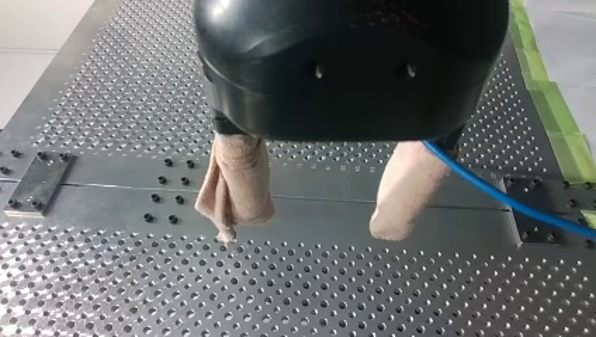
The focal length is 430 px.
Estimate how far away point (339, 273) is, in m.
0.48
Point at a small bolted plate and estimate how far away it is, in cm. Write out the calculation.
Pixel: (30, 201)
Endpoints: (21, 216), (58, 153)
Size in pixels = √((58 − 21)² + (216 − 153)²) = 73 px
Actual size ≈ 9.9 cm
Distance = focal length × actual size / size in pixels = 430 × 9.9 / 73 = 58.3 cm
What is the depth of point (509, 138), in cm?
61.6
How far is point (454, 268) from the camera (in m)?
0.49
